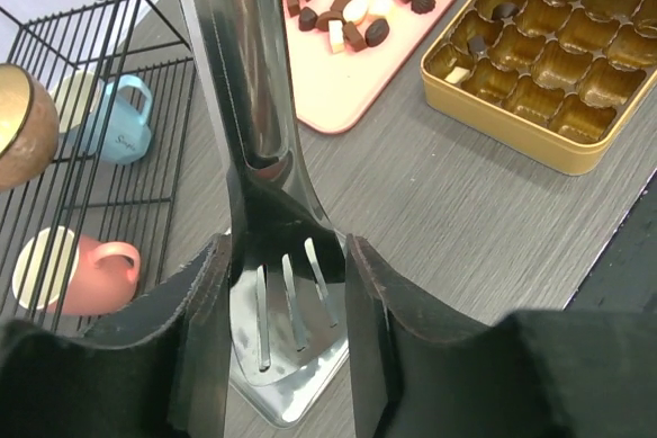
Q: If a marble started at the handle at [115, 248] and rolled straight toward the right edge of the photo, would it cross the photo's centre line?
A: yes
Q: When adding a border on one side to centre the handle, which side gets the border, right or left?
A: left
